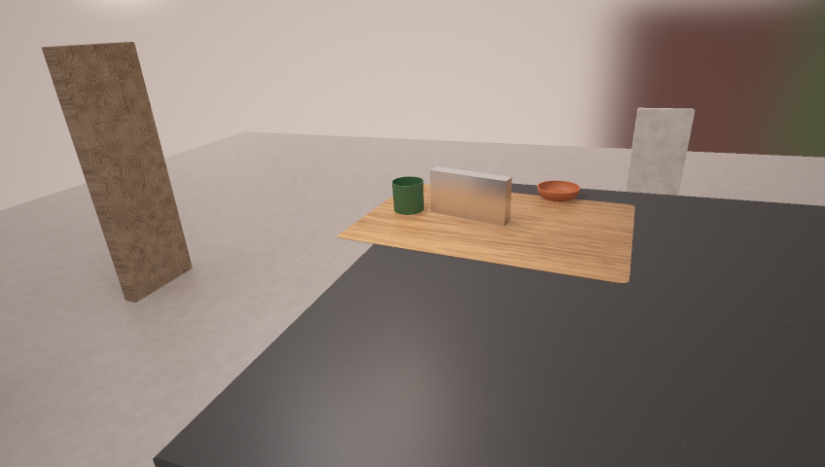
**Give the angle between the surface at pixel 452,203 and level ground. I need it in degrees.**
~90 degrees

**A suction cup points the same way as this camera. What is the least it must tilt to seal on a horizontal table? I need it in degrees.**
~66 degrees

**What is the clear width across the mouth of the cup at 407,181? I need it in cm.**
~7.5 cm

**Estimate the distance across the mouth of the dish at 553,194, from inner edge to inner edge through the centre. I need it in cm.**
~10.1 cm

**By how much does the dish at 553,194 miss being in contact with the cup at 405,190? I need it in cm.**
~29.9 cm

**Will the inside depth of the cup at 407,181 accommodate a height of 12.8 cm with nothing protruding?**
no

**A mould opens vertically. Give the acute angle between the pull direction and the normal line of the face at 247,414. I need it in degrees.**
~0 degrees

